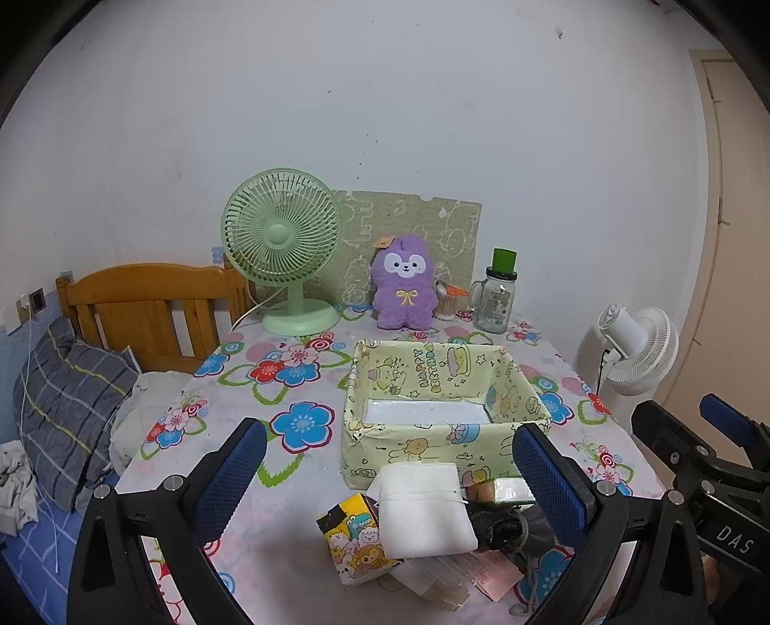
so where's the green fan relative to the camera? x, y, z please, in cm, axes x right, y down, z forward.
Answer: (-17.4, -19.4, 43.9)
Determine the vector, in cm, from the camera's origin to the purple plush, with components along x right, y down, z forward.
Answer: (3.1, -14.6, 62.3)
pos of the cartoon tissue pack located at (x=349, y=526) relative to cam, x right, y down, z forward, in cm
Answer: (-3.2, 15.7, 20.6)
